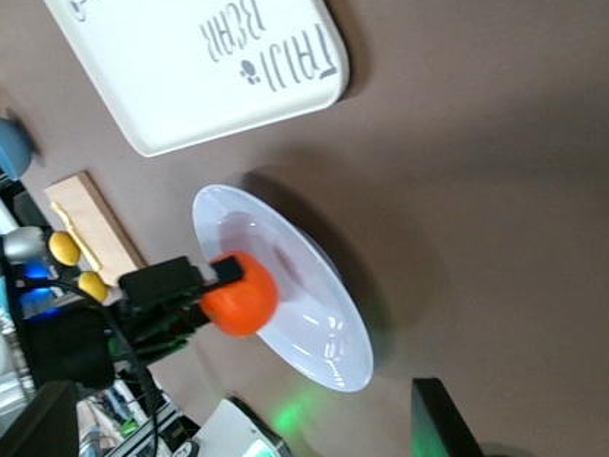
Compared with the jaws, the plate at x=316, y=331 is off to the right.
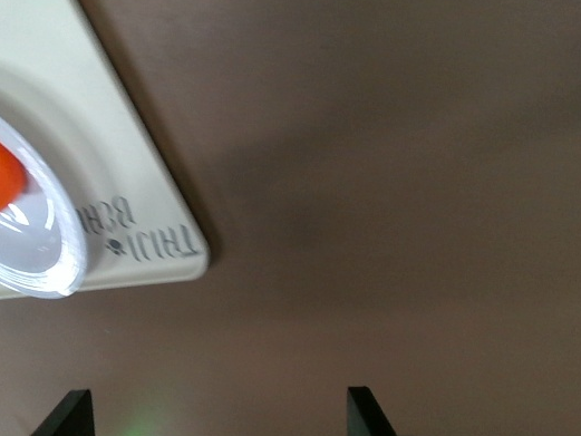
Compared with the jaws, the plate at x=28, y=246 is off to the left.
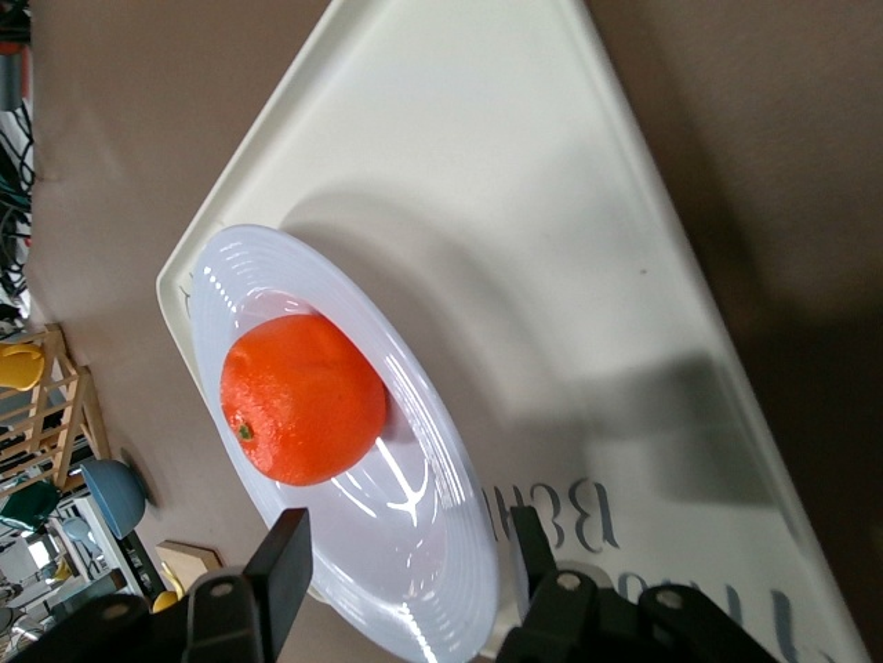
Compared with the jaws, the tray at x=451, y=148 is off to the right.
